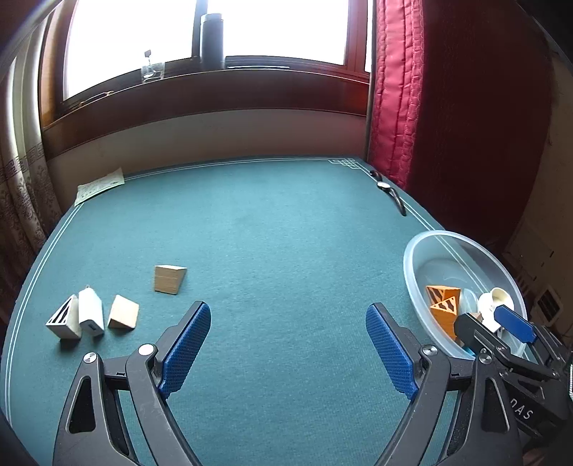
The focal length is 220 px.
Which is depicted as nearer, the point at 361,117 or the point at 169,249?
the point at 169,249

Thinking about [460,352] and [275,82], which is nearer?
[460,352]

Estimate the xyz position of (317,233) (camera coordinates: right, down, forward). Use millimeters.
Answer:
(43, -11, 303)

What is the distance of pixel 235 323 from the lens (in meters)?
0.19

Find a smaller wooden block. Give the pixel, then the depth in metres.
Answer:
[124, 312], 0.169 metres

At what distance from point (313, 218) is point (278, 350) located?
0.21 metres

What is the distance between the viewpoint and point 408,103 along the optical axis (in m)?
0.35

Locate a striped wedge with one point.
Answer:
[64, 317]

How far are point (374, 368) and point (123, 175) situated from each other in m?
0.65

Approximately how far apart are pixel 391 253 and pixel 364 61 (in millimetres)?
757

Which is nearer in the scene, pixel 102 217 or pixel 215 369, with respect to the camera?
pixel 215 369

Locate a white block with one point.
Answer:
(90, 313)

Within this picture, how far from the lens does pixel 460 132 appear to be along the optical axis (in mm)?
363

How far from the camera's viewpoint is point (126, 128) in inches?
16.16

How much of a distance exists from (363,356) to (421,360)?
126mm

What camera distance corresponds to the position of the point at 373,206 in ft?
1.23

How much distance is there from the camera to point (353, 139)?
1.976ft

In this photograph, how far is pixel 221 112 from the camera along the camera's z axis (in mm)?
473

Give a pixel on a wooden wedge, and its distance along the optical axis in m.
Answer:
[169, 279], 0.210 m

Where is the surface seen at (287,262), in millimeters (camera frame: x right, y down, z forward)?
(1, 24, 259)

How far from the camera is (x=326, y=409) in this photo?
0.445 ft
